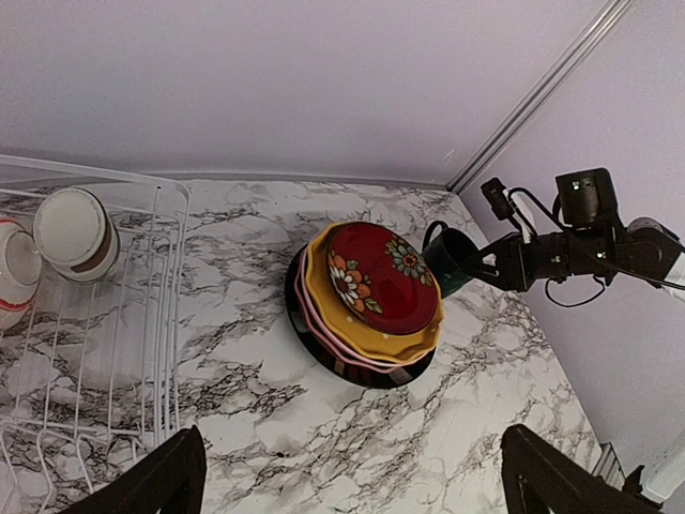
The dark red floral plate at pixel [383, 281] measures 6.1 inches across.
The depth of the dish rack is 10.5 inches.
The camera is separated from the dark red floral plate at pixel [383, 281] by 17.7 inches.
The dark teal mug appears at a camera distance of 20.3 inches.
